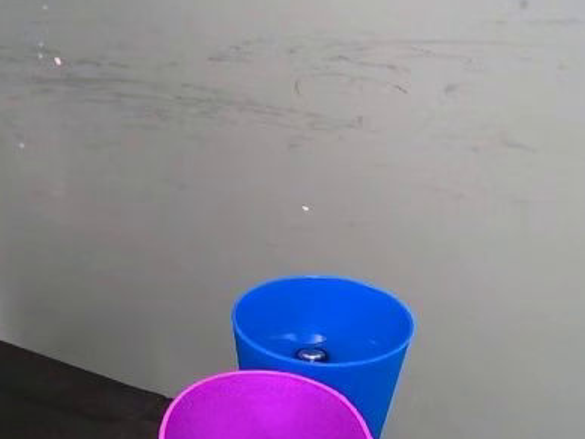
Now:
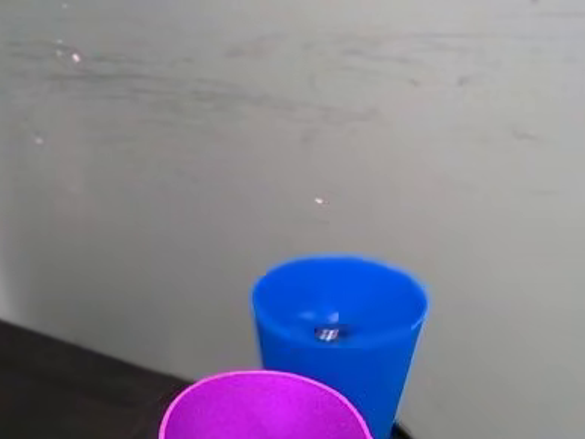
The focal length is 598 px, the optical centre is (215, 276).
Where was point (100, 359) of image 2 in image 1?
[79, 375]
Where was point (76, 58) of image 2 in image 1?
[58, 61]
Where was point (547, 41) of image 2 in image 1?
[536, 49]
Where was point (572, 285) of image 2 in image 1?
[560, 295]
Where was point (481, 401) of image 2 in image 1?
[469, 411]
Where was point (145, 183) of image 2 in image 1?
[129, 189]
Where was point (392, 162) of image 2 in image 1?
[379, 170]
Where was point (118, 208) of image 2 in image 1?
[102, 213]
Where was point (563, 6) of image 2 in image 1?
[551, 13]
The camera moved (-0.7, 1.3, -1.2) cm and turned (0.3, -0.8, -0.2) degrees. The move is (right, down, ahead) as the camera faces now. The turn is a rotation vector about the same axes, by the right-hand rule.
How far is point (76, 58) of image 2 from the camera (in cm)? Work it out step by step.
Match in image 1: (58, 61)
Lens distortion: small
Without the rotation = (58, 61) rotated by (-0.3, 0.8, 0.2) degrees = (68, 65)
Disparity in x = 68 - 76 = -8 px, too small to triangulate
Depth by eye: about 72.3 cm
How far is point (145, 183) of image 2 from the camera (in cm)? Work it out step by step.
Match in image 1: (129, 189)
Lens distortion: small
Without the rotation = (129, 189) rotated by (-0.3, 0.8, 0.2) degrees = (138, 192)
Disparity in y = 192 - 183 = 9 px, too small to triangulate
Depth by eye: about 75.7 cm
